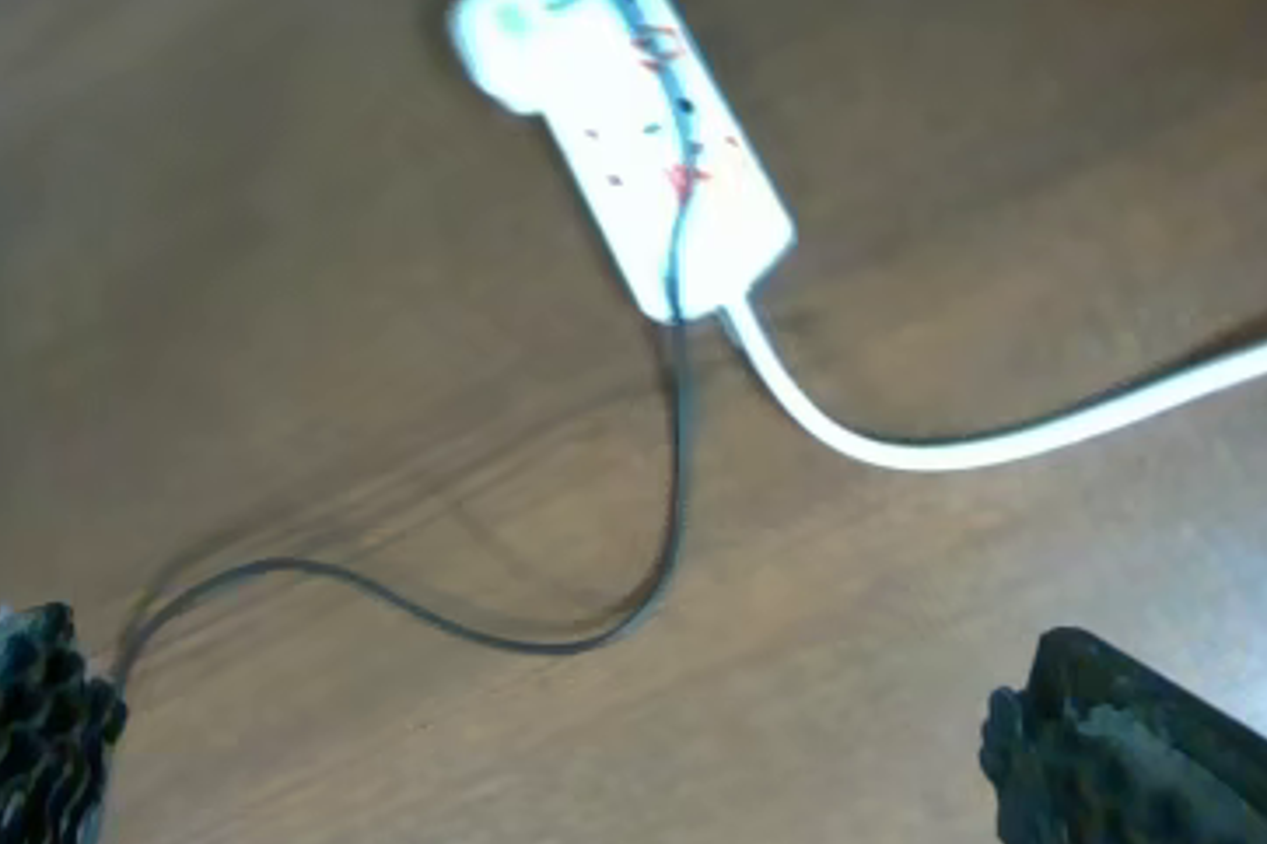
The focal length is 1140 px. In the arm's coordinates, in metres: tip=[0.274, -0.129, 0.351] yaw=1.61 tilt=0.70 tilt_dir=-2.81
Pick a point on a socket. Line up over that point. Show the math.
Socket: pixel (554, 54)
Where the gripper would land: (793, 566)
Error right in the picture ~ -0.080 m
Error up in the picture ~ 0.194 m
Picture right, in the arm's axes = (cos(yaw), sin(yaw)) = (cos(1.61), sin(1.61)) = (-0.039, 0.999)
Picture up, in the arm's axes = (-sin(yaw), cos(yaw)) = (-0.999, -0.039)
Move = error right * picture right + error up * picture up = -0.080 * (-0.039, 0.999) + 0.194 * (-0.999, -0.039) = (-0.191, -0.087) m
New position = tip + move = (0.274, -0.129) + (-0.191, -0.087) = (0.083, -0.216) m
Length of the move = sqrt((-0.191)**2 + (-0.087)**2) = 0.210 m
Lined up before the move (within 0.02 m)? 0.210 >= 0.02, so no
